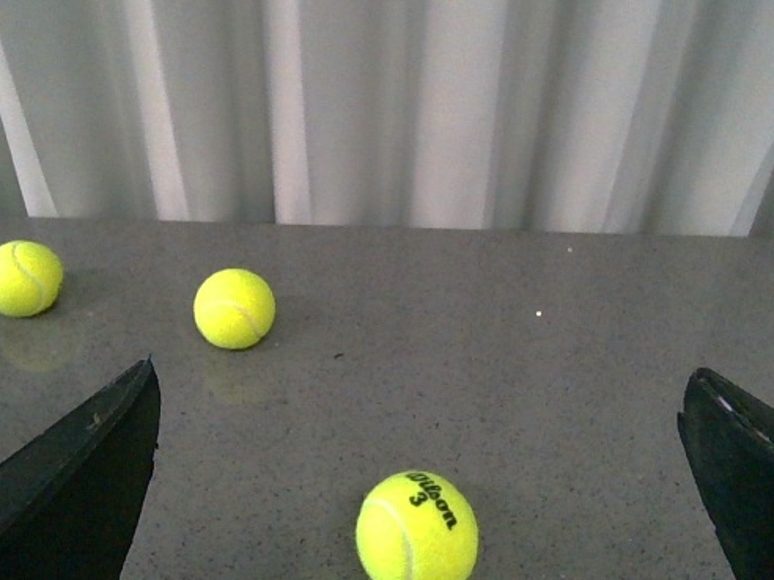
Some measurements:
EE-frame vertical error the tennis ball located at (416, 528) (inches): down 8.5
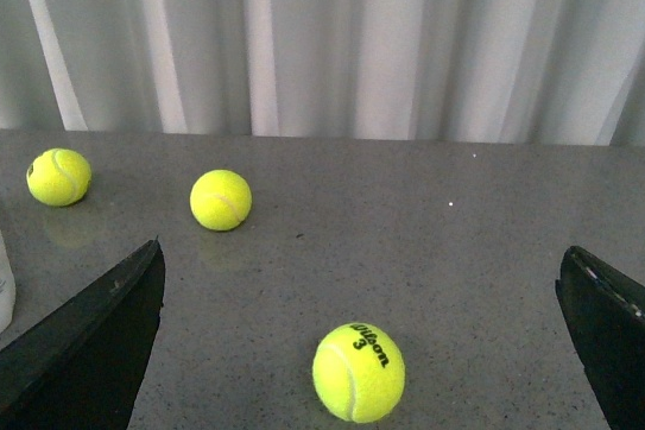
EE-frame vertical error the tennis ball located at (358, 365) (inches): down 8.5
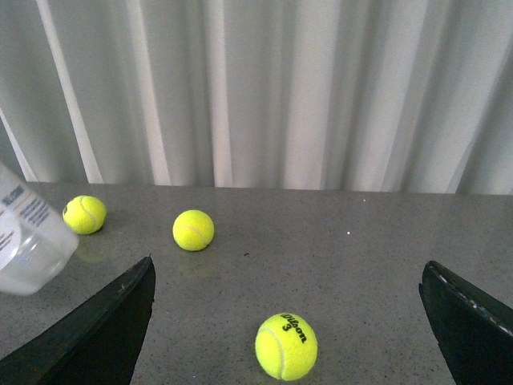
EE-frame vertical error the tennis ball located at (285, 342) (inches): down 8.5
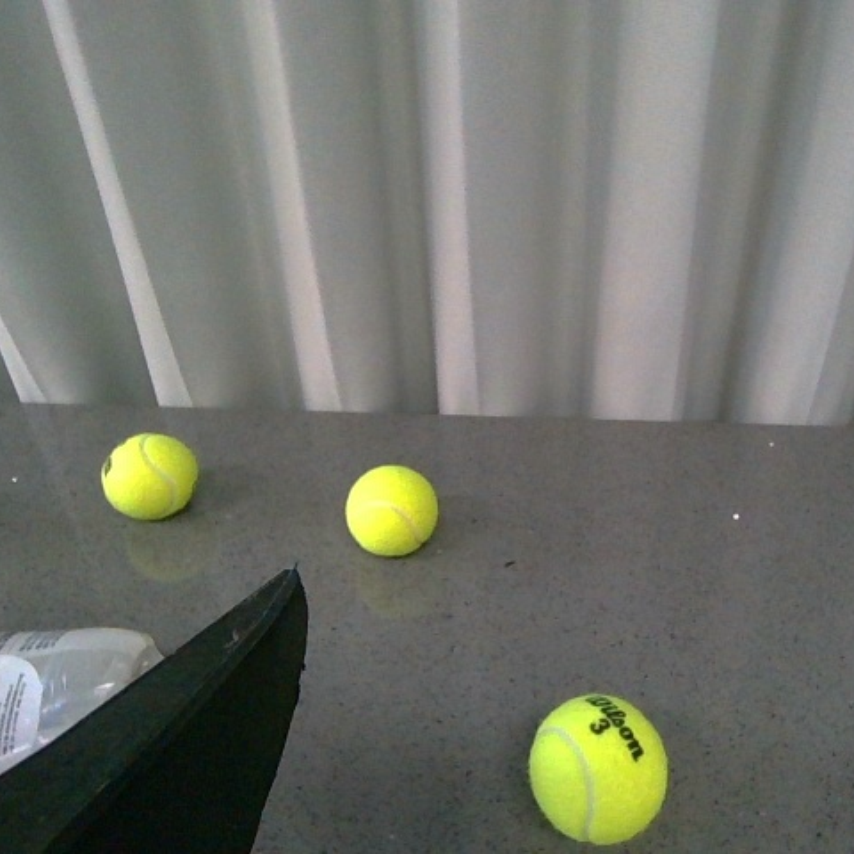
EE-frame vertical error the tennis ball located at (596, 764) (inches): down 8.6
